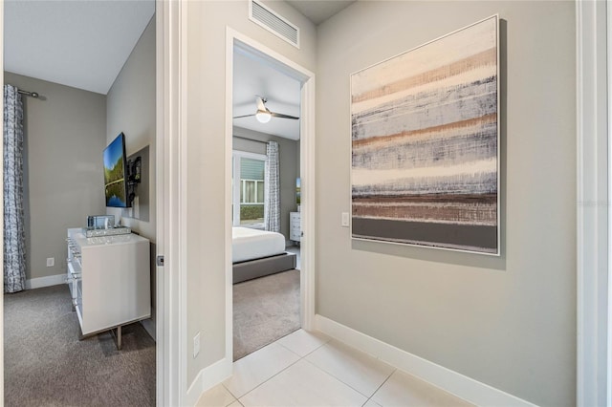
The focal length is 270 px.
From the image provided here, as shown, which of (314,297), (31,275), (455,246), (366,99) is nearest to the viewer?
(455,246)

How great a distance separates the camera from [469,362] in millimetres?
1620

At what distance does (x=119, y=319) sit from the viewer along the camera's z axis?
85.8 inches

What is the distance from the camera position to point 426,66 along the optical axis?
1718 millimetres

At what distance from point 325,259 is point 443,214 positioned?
3.55 ft

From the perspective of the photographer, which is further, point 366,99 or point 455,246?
point 366,99

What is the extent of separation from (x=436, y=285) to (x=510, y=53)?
1.41 m

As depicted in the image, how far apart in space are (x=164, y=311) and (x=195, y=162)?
852mm

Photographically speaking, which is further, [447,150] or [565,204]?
[447,150]

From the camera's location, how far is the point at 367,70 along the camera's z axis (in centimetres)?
200

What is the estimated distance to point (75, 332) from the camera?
7.88 feet

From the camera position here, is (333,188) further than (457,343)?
Yes

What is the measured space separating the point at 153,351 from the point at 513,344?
99.0 inches

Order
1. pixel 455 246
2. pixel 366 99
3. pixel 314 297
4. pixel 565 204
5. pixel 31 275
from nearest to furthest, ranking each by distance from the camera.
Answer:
pixel 565 204 < pixel 455 246 < pixel 366 99 < pixel 314 297 < pixel 31 275

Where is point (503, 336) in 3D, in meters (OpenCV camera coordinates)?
(1.11, 0.75, 1.51)

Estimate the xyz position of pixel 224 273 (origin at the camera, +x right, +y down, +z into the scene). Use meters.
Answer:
(-0.55, 0.47, 1.80)

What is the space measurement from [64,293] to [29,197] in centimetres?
138

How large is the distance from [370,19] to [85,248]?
2.79m

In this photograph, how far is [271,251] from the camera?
13.9ft

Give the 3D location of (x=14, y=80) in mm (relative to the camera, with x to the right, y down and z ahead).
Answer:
(-3724, -1571, 3424)

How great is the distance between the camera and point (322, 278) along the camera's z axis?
2.42m

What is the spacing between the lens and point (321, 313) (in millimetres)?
2414

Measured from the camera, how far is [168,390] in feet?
4.60
